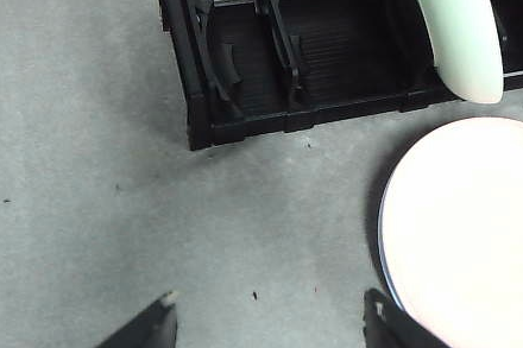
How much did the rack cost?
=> Can't tell from the photo.
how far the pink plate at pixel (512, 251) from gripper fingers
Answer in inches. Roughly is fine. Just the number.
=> 13
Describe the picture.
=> Seen from above, a grey surface with small dark specks holds a slotted black rack with a pale rounded object at the top and a round pale plate at the right, with gripper fingertips at the bottom edge.
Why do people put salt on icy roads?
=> Salt lowers the freezing point of water, which helps the ice melt.
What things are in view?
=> A black rack, a pale rounded object, a round pale plate and two dark gripper fingertips are in view on a grey surface.
